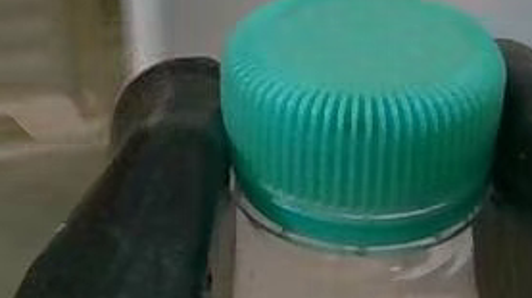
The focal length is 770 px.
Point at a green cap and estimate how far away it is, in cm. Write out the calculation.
Location: (360, 95)
Opposite edges: (223, 105), (496, 132)
Size in pixels = sqrt((496 - 223)**2 + (132 - 105)**2) = 274 px
True size ~ 2.7 cm
Depth = focal length * true size / size in pixels = 770 * 2.7 / 274 = 7.6 cm
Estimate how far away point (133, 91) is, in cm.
8.8
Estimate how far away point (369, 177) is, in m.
0.070
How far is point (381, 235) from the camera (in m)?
0.073
